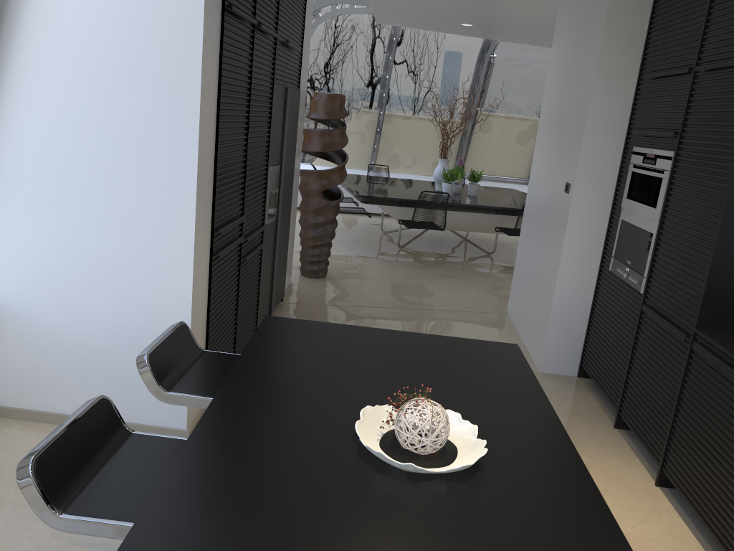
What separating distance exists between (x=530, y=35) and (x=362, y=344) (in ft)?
23.9

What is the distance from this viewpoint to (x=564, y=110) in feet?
15.7

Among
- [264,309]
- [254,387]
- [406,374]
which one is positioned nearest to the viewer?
[254,387]

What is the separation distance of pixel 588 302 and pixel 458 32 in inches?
223

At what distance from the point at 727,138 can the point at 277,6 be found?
106 inches

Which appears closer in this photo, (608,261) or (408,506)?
(408,506)

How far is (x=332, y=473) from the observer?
4.85 ft

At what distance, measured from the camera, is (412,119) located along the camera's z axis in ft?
35.5

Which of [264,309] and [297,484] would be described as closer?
[297,484]

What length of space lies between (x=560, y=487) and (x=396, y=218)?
21.8 feet

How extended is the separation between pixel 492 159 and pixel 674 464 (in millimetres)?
8884

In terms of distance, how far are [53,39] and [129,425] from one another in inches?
71.8

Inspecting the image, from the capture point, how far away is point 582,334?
454cm

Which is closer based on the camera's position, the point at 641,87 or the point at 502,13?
the point at 641,87

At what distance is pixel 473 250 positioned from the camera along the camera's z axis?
350 inches

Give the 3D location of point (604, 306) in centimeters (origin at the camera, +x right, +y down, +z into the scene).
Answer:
(158, 21, 424)

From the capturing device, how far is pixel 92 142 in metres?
2.85

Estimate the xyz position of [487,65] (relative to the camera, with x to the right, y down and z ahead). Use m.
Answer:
(1.94, -3.39, 10.27)

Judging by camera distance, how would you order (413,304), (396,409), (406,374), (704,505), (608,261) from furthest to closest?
(413,304) → (608,261) → (704,505) → (406,374) → (396,409)

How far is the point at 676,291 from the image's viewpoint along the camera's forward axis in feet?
10.8

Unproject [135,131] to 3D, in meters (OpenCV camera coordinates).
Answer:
(-1.03, -0.64, 2.83)

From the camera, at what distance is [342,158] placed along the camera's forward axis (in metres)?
6.40

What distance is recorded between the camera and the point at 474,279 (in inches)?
283
